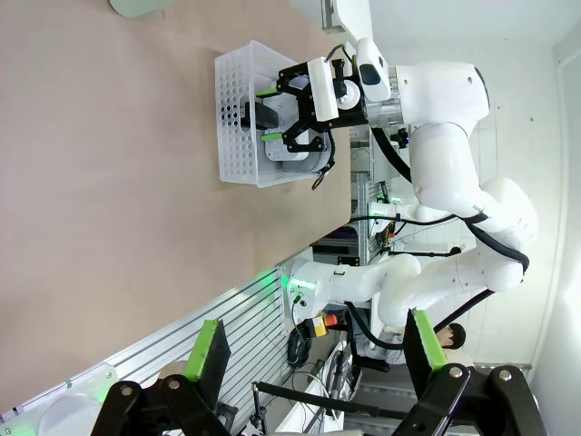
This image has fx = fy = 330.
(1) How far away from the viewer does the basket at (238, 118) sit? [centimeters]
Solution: roughly 45.2 cm
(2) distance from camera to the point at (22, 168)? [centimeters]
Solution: roughly 22.6 cm
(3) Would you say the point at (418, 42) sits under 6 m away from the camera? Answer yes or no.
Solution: yes
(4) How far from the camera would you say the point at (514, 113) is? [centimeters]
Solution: roughly 267.9 cm
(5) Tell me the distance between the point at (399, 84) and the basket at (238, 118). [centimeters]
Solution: roughly 23.0 cm
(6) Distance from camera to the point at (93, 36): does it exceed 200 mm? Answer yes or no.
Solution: yes
